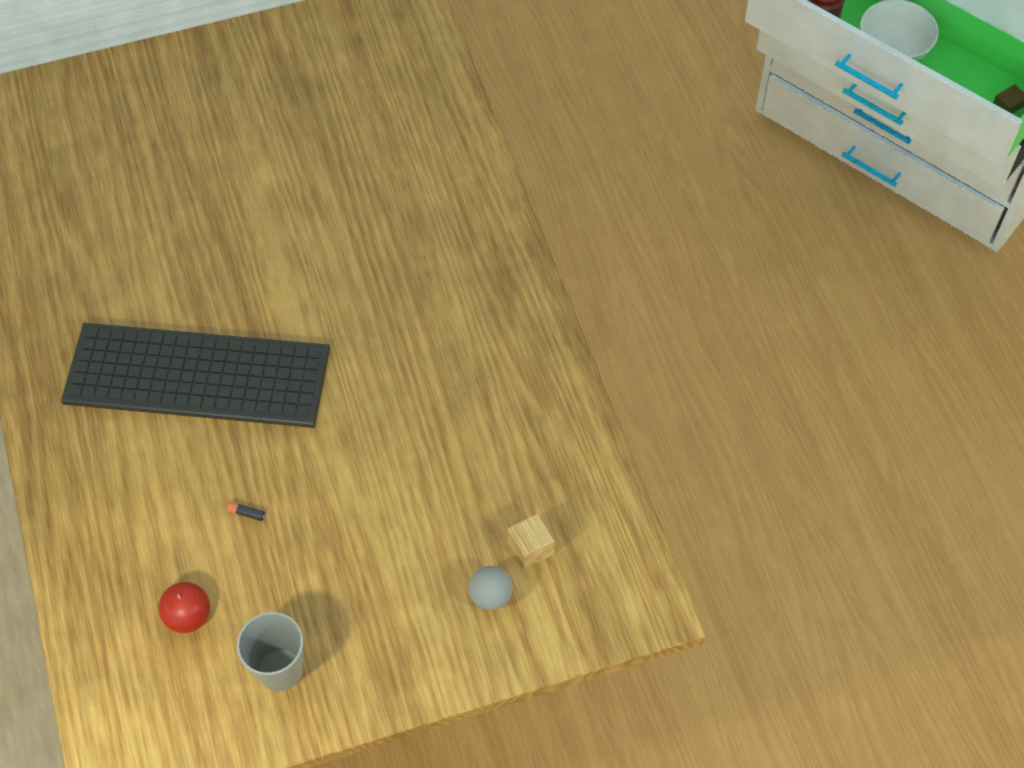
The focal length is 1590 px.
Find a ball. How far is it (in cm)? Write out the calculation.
Location: (490, 588)
Edges: (490, 566), (490, 609)
Span in pixels = 609 − 566 = 43 px
Physical span ≈ 5.5 cm
Depth = focal length × physical span / span in pixels = 1590 × 5.5 / 43 = 203.4 cm
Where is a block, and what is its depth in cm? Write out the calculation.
Location: (530, 541)
Edges: (520, 522), (541, 559)
Span in pixels = √((541 − 520)² + (559 − 522)²) = 43 px
Physical span ≈ 5.6 cm
Depth = focal length × physical span / span in pixels = 1590 × 5.6 / 43 = 207.1 cm
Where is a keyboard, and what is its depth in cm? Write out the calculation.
Location: (197, 375)
Edges: (71, 363), (322, 386)
Span in pixels = √((322 − 71)² + (386 − 363)²) = 252 px
Physical span ≈ 35.7 cm
Depth = focal length × physical span / span in pixels = 1590 × 35.7 / 252 = 225.3 cm
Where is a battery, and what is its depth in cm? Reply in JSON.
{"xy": [246, 511], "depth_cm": 213.0}
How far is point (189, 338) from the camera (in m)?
2.264
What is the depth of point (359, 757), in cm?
280.7
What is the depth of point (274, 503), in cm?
215.1
